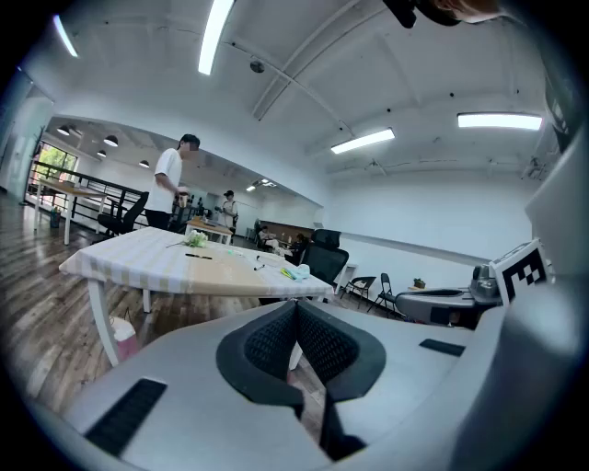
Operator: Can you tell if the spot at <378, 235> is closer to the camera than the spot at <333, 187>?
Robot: yes
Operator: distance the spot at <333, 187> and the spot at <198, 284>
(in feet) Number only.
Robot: 15.8
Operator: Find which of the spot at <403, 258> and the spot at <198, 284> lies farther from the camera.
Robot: spot at <403, 258>
